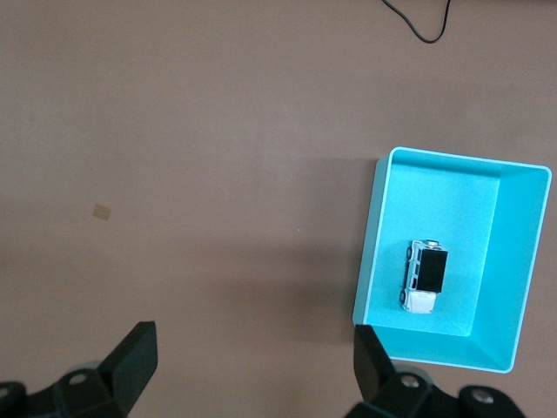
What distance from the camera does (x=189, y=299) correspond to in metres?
0.612

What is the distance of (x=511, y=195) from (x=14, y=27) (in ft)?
2.923

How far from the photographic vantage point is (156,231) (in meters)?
0.603

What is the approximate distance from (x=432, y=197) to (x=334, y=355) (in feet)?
1.104

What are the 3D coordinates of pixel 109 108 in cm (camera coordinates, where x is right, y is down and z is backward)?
(-30.1, -17.9, -58.7)

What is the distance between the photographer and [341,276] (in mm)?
606

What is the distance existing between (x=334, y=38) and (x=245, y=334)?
0.546 m

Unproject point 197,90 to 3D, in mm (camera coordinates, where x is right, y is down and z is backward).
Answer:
(-143, -209, -582)

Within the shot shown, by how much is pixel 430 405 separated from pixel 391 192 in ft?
1.719

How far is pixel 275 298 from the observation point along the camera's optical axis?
610 millimetres

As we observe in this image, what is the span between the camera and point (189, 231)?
60.2cm

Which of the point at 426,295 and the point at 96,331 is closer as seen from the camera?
the point at 426,295

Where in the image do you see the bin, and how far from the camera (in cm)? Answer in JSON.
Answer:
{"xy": [366, 261], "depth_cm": 55.3}

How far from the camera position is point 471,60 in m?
0.573

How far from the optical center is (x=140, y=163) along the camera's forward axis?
1.949ft

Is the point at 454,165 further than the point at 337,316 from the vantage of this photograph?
No

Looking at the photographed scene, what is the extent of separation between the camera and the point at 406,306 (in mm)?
578

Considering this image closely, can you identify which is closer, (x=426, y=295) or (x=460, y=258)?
(x=426, y=295)
